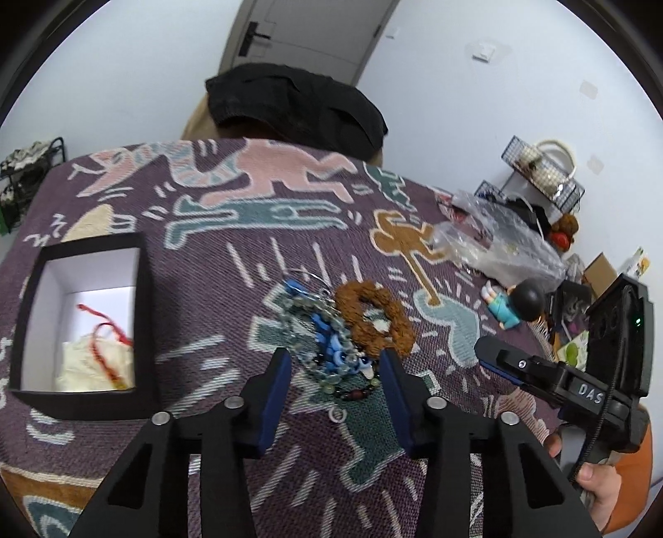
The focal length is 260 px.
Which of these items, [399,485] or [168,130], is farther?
[168,130]

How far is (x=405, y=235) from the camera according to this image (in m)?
0.379

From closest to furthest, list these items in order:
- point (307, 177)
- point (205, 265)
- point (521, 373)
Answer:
point (521, 373) → point (205, 265) → point (307, 177)

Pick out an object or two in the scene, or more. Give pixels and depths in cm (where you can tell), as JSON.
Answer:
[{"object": "bag", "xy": [505, 244], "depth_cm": 37.9}, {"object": "blue beads", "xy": [331, 348], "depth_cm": 19.0}, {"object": "box", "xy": [87, 326]}, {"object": "brown bracelet", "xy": [373, 326]}, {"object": "cloth", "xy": [232, 298], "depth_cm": 20.6}]

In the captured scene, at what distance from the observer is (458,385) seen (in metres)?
0.230

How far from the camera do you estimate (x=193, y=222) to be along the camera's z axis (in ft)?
0.798

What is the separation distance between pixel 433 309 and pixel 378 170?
0.312 metres

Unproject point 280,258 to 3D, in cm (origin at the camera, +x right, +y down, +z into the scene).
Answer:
(-5.4, -3.0, 25.6)

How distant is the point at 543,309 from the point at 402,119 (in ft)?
3.931

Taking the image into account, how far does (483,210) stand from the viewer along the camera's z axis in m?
0.427

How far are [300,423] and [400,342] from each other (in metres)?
0.109

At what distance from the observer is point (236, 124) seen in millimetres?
446

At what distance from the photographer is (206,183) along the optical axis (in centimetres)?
29.6

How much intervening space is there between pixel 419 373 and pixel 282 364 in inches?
6.52

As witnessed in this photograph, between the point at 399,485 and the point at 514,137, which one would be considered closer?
the point at 399,485

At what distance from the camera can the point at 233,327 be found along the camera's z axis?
0.625 ft

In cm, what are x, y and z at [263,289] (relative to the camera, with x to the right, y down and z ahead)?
(-6.3, 0.1, 22.4)

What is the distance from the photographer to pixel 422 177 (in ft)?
3.460
